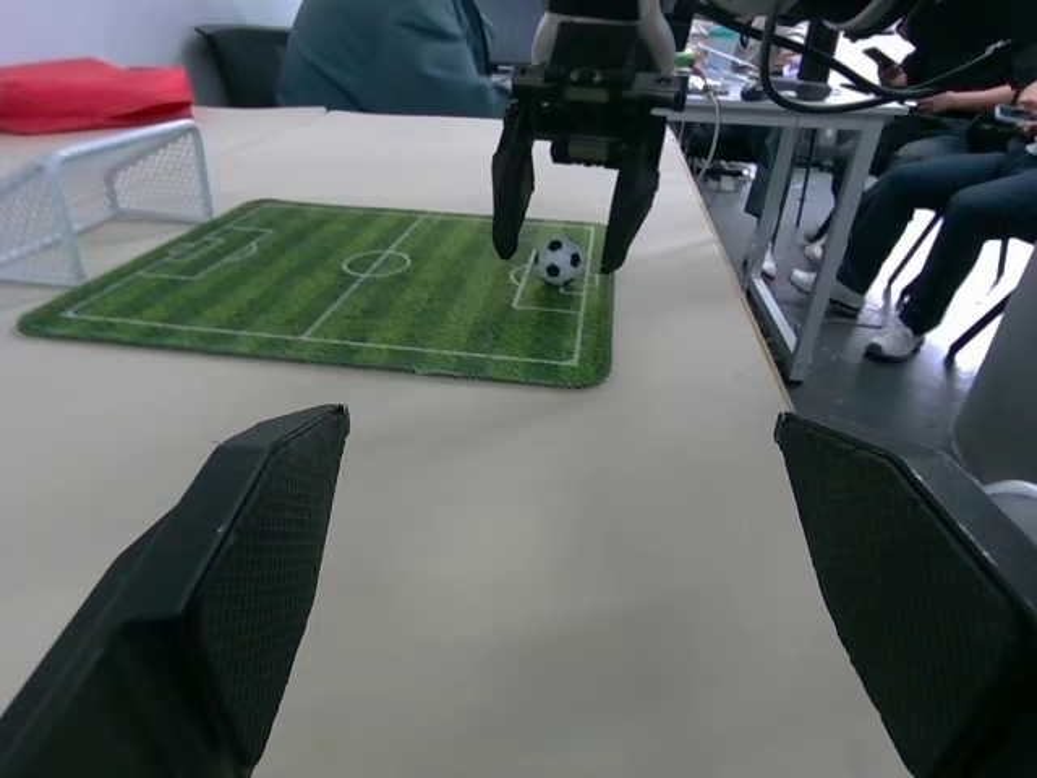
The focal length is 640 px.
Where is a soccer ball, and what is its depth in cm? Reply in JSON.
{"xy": [559, 260], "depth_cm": 29.5}
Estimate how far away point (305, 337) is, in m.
0.248
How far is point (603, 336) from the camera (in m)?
0.258
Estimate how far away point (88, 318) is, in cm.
25.7
